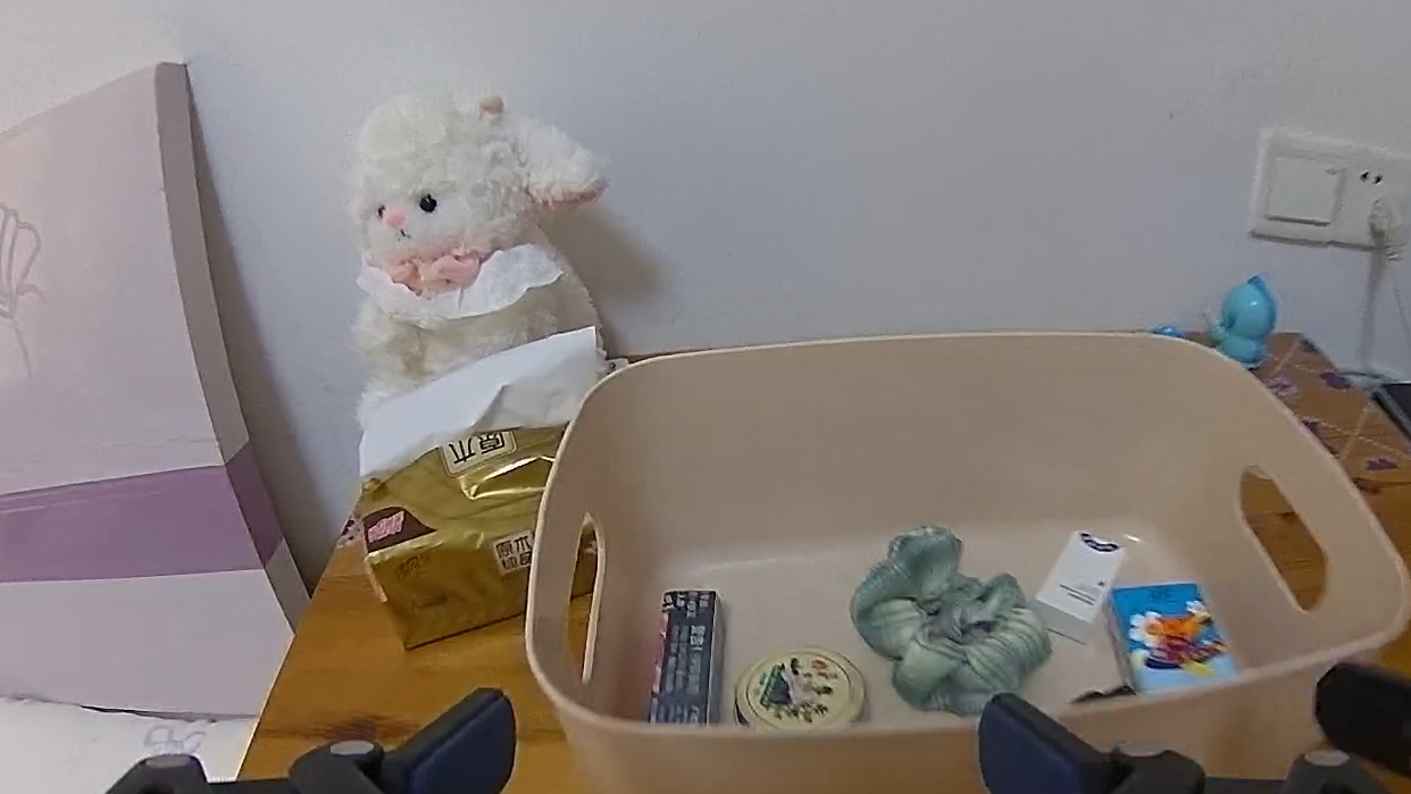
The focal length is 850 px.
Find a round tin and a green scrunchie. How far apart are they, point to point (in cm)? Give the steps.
Round tin: pixel (801, 686), depth: about 34.5 cm
Green scrunchie: pixel (949, 618), depth: about 36.1 cm
Difference in the image plane: about 7.0 cm
Depth difference = 36.1 - 34.5 = 1.6 cm
Total distance = sqrt(difference in the image plane^2 + depth difference^2) = sqrt(7.0^2 + 1.6^2) = 7.2 cm
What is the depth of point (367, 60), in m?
0.48
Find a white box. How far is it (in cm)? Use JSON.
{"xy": [1082, 584], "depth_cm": 39.4}
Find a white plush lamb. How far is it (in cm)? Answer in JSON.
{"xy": [460, 249], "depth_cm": 45.8}
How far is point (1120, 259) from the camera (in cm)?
59.7
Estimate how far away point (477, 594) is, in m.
0.40
